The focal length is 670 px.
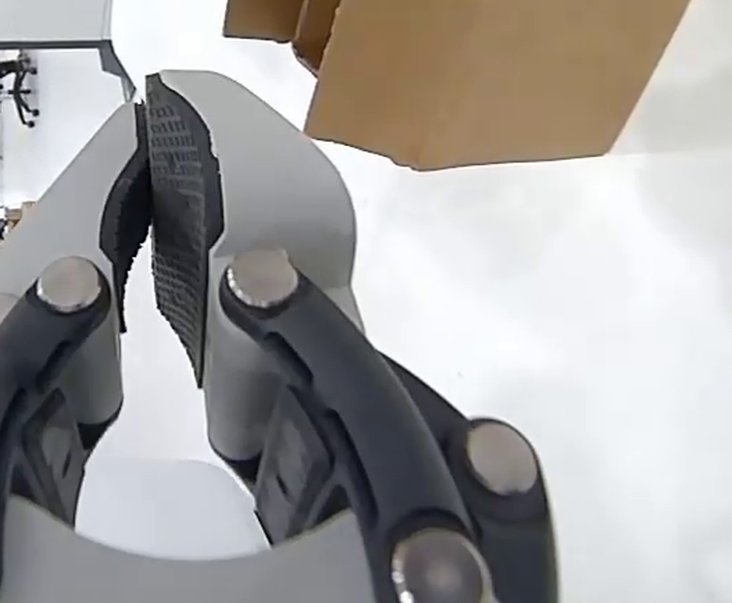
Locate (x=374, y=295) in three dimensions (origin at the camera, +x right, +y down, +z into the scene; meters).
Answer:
(0.001, -0.002, 0.368)

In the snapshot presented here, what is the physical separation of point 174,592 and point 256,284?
0.102 ft

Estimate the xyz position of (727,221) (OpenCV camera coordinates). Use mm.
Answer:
(102, -23, 218)

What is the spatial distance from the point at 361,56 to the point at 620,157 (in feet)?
0.374

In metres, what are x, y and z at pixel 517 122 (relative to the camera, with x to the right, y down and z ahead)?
(0.042, -0.050, 0.199)

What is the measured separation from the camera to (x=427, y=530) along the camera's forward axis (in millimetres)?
68

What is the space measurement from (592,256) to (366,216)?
13.2 centimetres

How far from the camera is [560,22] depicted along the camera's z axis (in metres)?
0.180

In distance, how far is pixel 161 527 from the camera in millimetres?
462

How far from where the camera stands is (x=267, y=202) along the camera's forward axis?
8.1 centimetres

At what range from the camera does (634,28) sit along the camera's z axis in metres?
0.200

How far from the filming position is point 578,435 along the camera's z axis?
0.922 ft

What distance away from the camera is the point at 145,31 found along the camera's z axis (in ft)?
1.921

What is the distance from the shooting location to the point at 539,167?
26.6 centimetres

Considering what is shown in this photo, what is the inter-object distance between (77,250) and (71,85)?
13.194 feet

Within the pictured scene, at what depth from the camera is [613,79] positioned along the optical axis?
0.693 ft

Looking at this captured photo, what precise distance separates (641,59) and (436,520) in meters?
0.187
